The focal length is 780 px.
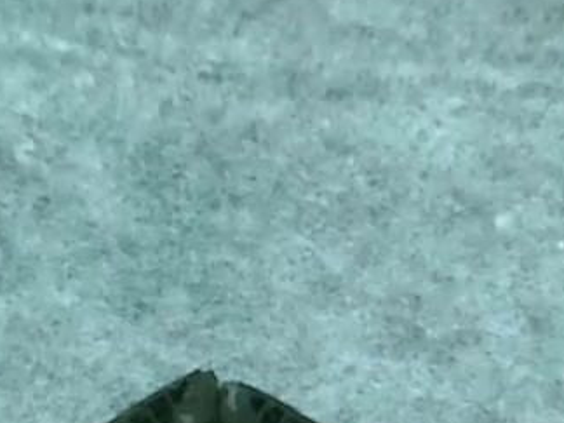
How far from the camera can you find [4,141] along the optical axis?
0.130 metres

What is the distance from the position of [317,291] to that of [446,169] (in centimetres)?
2.9

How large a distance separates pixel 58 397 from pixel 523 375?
0.080 metres

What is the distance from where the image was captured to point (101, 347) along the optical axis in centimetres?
13.4

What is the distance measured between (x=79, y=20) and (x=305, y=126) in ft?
0.131

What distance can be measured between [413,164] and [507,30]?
26mm

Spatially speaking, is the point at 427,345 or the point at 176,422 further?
the point at 427,345

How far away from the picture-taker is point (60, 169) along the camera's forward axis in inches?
5.13

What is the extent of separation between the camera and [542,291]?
5.22 inches

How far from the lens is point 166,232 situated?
132 millimetres

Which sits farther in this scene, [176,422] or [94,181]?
[94,181]

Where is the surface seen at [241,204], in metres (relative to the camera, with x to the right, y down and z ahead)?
(-0.007, -0.001, 0.131)

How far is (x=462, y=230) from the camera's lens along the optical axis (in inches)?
5.18

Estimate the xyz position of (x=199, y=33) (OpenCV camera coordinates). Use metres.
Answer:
(-0.013, -0.028, 0.128)

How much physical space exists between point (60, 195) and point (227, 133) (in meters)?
0.030

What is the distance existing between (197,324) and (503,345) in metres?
0.053

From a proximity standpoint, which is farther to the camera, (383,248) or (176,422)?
(383,248)

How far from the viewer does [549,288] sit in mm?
133

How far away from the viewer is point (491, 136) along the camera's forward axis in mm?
130

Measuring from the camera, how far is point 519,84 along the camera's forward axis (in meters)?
0.129

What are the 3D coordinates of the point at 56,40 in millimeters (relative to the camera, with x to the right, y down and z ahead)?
(-36, -27, 128)
